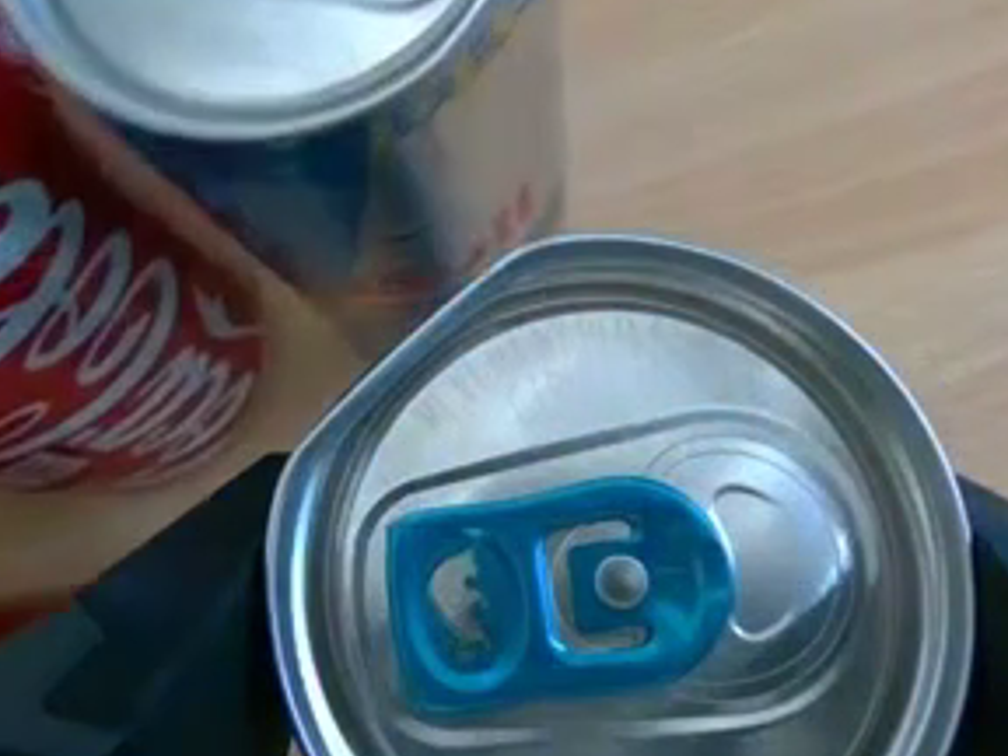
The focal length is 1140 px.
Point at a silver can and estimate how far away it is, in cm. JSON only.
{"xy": [624, 537], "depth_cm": 8.0}
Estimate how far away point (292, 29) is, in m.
0.10
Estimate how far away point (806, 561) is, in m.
0.08
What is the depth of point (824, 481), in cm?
8.2
